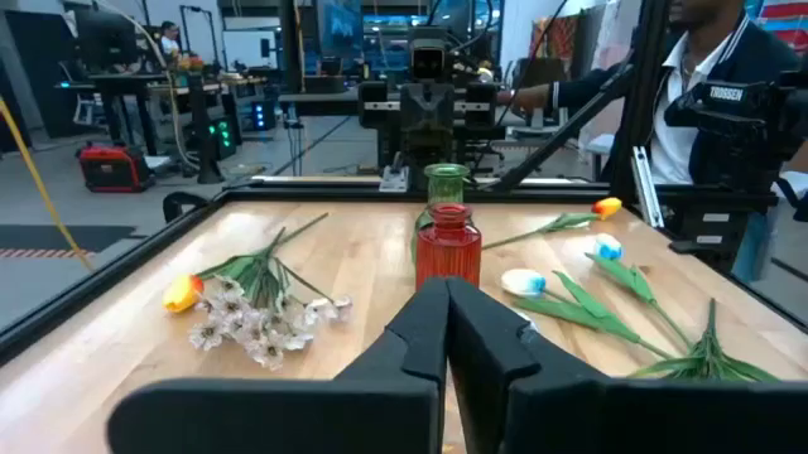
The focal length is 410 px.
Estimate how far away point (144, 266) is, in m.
0.52
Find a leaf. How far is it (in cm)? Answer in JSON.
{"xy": [679, 365], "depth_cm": 31.9}
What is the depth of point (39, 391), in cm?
32.4
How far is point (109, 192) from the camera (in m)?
3.87
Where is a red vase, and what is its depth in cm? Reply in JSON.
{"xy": [450, 240], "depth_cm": 31.5}
